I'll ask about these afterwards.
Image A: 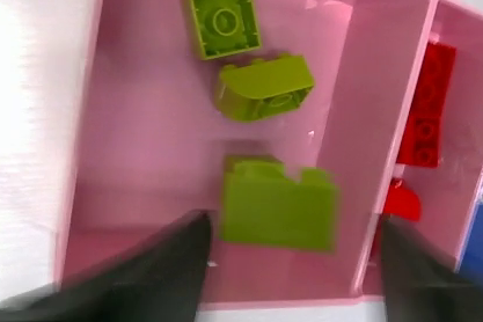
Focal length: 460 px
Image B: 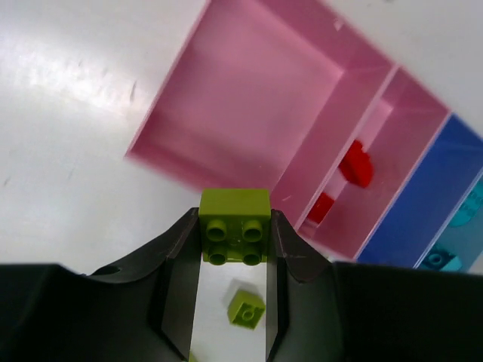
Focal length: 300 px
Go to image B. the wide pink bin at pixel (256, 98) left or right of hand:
right
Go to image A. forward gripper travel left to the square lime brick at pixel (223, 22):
117 mm
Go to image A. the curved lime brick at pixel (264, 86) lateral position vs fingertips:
16 mm to the left
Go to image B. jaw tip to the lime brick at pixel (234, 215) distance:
21 mm
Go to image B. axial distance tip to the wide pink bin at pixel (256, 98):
162 mm
